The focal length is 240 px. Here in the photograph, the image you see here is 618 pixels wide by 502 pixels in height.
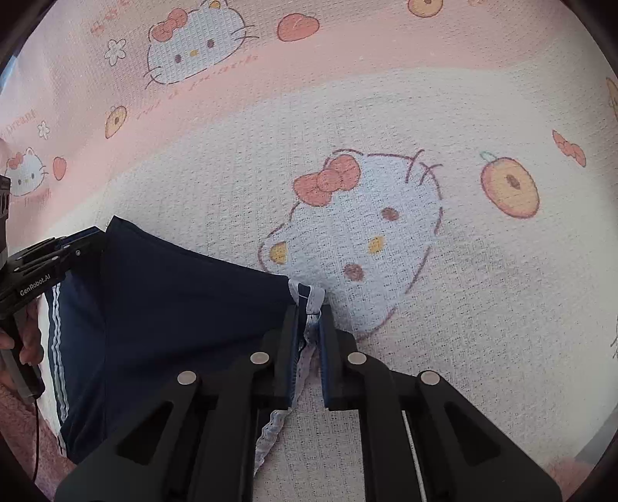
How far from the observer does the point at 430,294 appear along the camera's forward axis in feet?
0.354

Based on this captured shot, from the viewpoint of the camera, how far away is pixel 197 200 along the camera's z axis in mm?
162

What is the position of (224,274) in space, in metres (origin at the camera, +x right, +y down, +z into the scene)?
(-0.050, 0.010, 0.134)

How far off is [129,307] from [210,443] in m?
0.149

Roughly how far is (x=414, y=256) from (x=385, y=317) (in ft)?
0.115

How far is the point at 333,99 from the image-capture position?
17.0 centimetres

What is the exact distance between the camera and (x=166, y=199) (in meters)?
0.172

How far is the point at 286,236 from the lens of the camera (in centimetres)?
13.6

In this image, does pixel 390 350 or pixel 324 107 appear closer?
pixel 390 350

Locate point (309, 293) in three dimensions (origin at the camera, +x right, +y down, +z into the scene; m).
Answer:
(0.000, 0.018, 0.119)

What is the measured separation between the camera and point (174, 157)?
0.191m

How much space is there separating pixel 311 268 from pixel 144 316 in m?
0.122

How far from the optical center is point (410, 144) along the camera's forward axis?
139 mm

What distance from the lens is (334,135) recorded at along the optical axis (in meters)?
0.154

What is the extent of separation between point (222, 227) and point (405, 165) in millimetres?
125

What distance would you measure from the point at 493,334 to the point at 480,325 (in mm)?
10

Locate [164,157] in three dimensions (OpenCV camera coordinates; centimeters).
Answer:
(-14.8, -10.1, 19.5)

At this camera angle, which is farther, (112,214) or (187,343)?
(112,214)

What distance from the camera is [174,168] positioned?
7.25 inches

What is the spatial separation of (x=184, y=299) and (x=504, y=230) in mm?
202

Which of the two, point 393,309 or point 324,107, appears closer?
point 393,309
